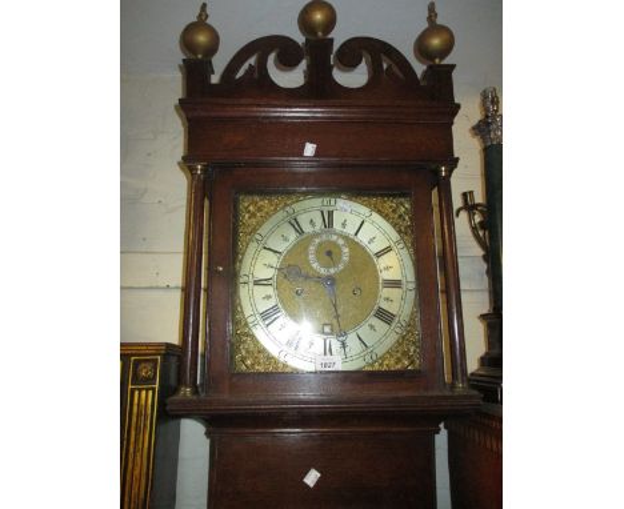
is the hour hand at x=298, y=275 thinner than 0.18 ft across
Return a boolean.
true

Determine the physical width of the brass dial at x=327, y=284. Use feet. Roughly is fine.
1 ft

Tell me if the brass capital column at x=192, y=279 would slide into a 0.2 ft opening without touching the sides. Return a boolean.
true

